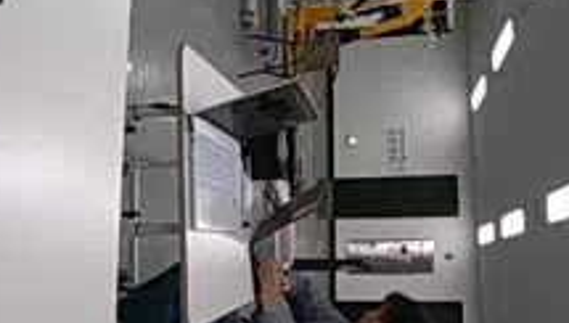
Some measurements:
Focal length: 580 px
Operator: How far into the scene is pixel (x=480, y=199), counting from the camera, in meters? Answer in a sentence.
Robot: The depth is 7.25 m.
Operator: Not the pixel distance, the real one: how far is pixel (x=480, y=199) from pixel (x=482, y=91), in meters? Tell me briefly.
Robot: Somewhere around 1.35 m.
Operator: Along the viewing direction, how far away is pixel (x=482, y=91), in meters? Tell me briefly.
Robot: 7.20 m from the camera.
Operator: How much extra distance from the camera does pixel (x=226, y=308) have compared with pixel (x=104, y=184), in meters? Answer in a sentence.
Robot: Pixel (x=226, y=308) sits 0.77 m further back.
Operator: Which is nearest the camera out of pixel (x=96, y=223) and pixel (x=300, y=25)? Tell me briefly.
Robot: Pixel (x=96, y=223), by the look of it.
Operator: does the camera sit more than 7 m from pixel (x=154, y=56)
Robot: No.
